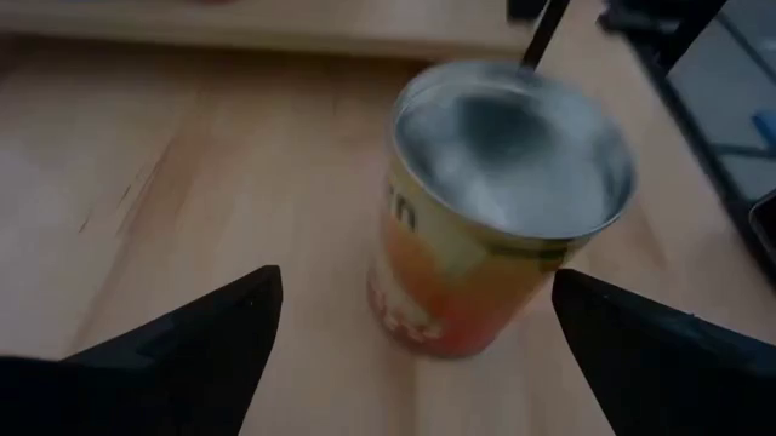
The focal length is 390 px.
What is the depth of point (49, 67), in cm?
23.8
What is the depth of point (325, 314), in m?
0.17
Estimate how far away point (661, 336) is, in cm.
7.1
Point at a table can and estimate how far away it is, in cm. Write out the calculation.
Pixel: (511, 179)
Edge pixels: (393, 118), (548, 275)
Apparent span = √((548 - 393)² + (275 - 118)²) = 221 px
True span ≈ 6.2 cm
Depth = focal length · true span / apparent span = 390 · 6.2 / 221 = 10.9 cm
